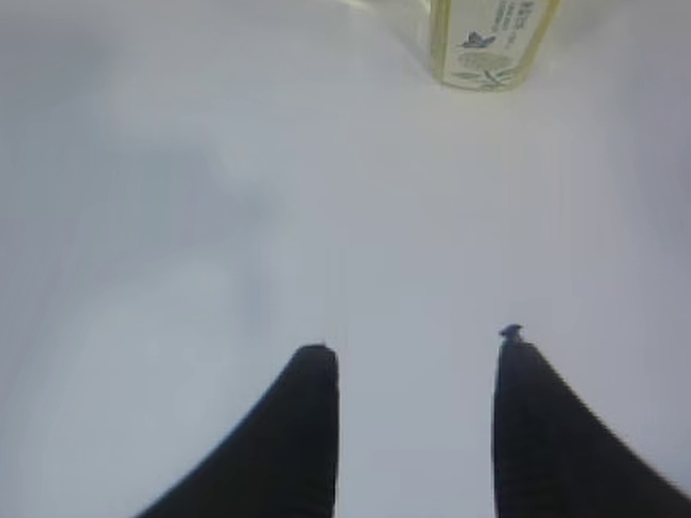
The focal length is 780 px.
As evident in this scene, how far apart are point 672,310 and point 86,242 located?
13.00 inches

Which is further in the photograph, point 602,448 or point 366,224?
point 366,224

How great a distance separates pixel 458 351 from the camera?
0.43 metres

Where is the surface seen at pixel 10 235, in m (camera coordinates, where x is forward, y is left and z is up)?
(0.457, 0.187, 0.014)

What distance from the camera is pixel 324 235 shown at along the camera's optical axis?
44.6 centimetres

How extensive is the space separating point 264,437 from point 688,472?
0.39 metres

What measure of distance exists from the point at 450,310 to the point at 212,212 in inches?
5.77

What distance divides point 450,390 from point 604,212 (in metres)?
0.13

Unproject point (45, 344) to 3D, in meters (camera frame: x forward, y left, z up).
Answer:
(0.447, 0.163, -0.045)

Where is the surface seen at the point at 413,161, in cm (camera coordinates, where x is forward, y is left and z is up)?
(45.0, -4.0, 5.7)

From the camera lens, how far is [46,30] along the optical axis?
47.5cm

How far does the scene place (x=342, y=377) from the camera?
434mm

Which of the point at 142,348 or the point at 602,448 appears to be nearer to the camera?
the point at 602,448

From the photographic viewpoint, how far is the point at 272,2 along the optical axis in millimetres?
470

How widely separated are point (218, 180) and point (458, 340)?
0.17 metres

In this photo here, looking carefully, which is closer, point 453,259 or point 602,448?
point 602,448

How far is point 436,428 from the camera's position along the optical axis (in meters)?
0.43

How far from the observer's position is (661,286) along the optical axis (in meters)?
0.43

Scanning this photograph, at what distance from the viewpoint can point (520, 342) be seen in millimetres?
431

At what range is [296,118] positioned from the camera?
45.8 centimetres

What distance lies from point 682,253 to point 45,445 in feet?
1.19
